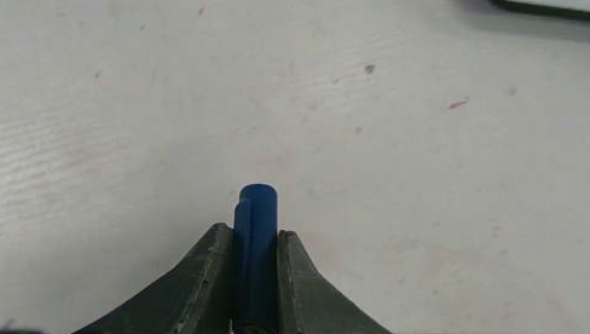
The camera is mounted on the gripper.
Query: how far away is the point at (576, 88) from the camera in this shot
Measure in mm.
Result: 321
Query: camera to the point at (560, 188) distance pls
Measure in mm.
Result: 306
Query: How far is the point at (387, 252) from where the picture was taken? Measure in mm.
Result: 252
Query: What is the depth value of the point at (492, 317)? Measure in mm.
Result: 275
Query: Is the point at (300, 12) nearer than 400 mm to the camera or not? Answer yes or no.
Result: yes
